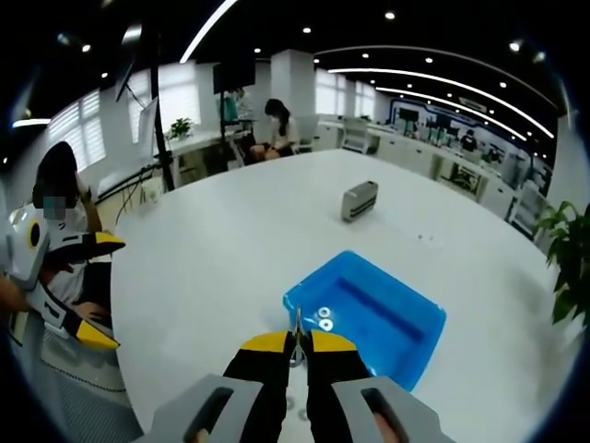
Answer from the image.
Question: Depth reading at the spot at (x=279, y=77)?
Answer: 291.6cm

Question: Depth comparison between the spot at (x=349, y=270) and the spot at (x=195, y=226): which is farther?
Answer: the spot at (x=195, y=226)

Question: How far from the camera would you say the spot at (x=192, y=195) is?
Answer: 53.2cm

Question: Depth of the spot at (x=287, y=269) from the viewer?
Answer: 30.5cm

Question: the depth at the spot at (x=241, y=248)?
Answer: 34.1cm

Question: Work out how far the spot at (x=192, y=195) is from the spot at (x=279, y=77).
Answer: 384.7cm

